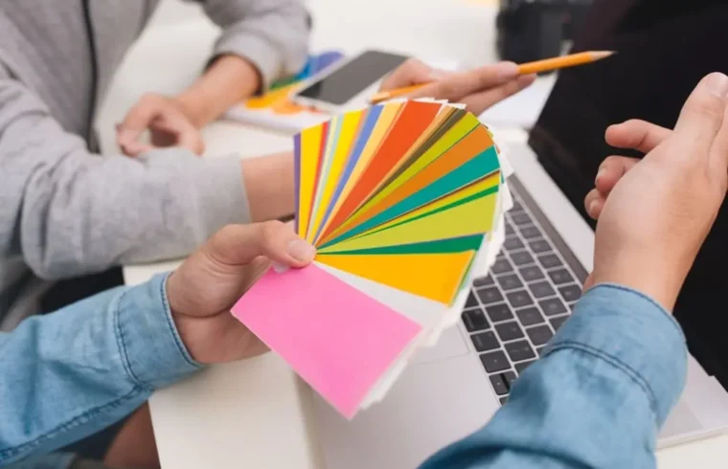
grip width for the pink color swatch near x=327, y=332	4.8 centimetres
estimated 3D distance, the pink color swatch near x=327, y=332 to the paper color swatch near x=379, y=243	5.2 centimetres
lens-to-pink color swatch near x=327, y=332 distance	44.3 centimetres
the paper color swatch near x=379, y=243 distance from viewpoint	46.2 centimetres
